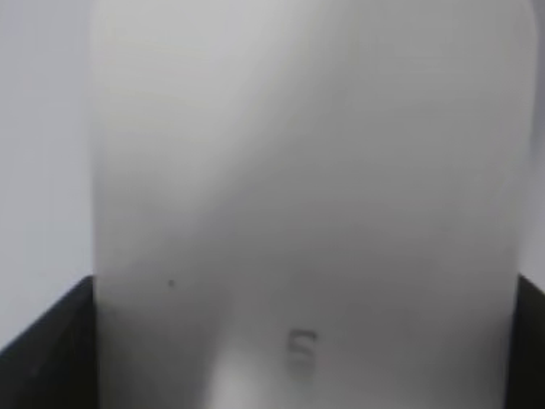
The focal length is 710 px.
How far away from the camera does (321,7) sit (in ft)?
0.314

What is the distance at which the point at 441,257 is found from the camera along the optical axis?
0.101 meters

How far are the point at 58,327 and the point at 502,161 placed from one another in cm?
6.5

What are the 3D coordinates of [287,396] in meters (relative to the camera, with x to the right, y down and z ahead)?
(0.002, 0.028, 0.106)

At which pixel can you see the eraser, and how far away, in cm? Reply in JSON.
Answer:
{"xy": [310, 213], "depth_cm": 10.1}

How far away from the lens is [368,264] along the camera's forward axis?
0.102 metres

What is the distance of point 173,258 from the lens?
0.338 ft

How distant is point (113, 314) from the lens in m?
0.106

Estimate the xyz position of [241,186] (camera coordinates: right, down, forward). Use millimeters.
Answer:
(-4, -3, 100)

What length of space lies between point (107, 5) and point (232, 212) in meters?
0.033

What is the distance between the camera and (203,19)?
9.6 cm

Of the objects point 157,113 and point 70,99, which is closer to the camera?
point 157,113

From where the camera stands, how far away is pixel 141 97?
3.89 inches

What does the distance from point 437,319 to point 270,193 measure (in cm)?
3.0

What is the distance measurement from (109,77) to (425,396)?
65mm

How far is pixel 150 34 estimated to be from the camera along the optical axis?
0.097m

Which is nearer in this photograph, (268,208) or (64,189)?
(268,208)
